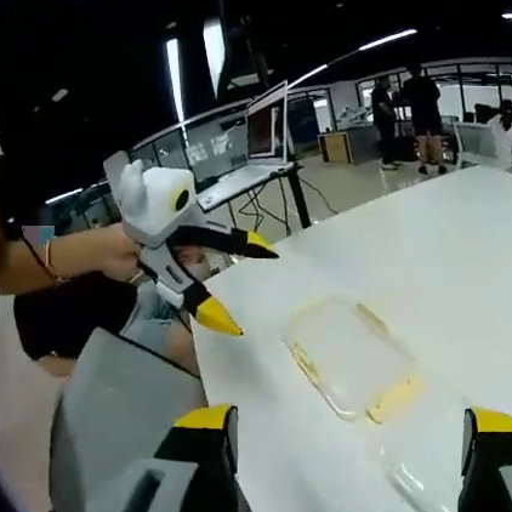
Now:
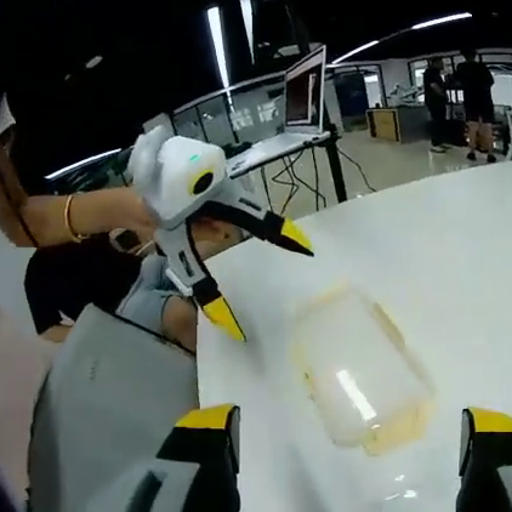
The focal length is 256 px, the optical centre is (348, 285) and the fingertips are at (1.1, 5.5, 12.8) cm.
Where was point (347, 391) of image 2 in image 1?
[345, 376]
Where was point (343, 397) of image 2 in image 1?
[343, 381]
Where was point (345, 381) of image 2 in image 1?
[342, 369]
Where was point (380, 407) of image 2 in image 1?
[376, 384]
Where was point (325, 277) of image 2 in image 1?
[309, 289]
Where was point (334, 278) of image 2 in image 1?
[316, 289]
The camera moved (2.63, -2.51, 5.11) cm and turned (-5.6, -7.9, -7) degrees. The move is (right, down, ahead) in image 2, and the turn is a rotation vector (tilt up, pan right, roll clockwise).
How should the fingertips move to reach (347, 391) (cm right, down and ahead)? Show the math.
In image 1: (345, 376)
Lens distortion: small
With the camera's turn undone = (345, 376) rotated by (5.6, 7.9, 7) degrees = (371, 350)
Parallax in y = 350 - 391 = -41 px
Pixels from centre = 350 - 285 = 65 px
Depth = (focal length * move down - pixels from centre * move ahead) / parallax = (256 * (-2.51) - 65 * 5.11) / (-41) = (-642.56 - 332.15) / (-41) = -974.71 / (-41) = 23.8 cm
Right of the camera ≈ 0.0 cm
Down from the camera ≈ 10.5 cm
From the fingertips = (right, down, depth) - fingertips = (0.0, 10.5, 23.8) - (1.1, 5.5, 12.8) = (-1.1, 5.0, 11.0) cm
Between the fingers? no
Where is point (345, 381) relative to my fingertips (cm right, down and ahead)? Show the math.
In image 1: (342, 369)
Lens distortion: small
With the camera's turn undone = (342, 369) rotated by (5.6, 7.9, 7) degrees = (369, 343)
Parallax in y = 343 - 381 = -38 px
Pixels from centre = 343 - 285 = 58 px
Depth = (focal length * move down - pixels from centre * move ahead) / parallax = (256 * (-2.51) - 58 * 5.11) / (-38) = (-642.56 - 296.38) / (-38) = -938.94 / (-38) = 24.7 cm
Right of the camera ≈ -0.3 cm
Down from the camera ≈ 9.7 cm
From the fingertips = (right, down, depth) - fingertips = (-0.3, 9.7, 24.7) - (1.1, 5.5, 12.8) = (-1.4, 4.2, 11.9) cm
Between the fingers? no
